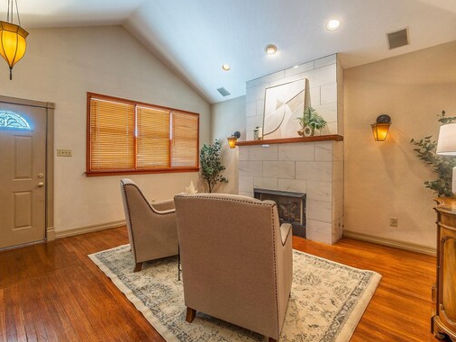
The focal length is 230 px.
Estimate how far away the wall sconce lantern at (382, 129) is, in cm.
330.3
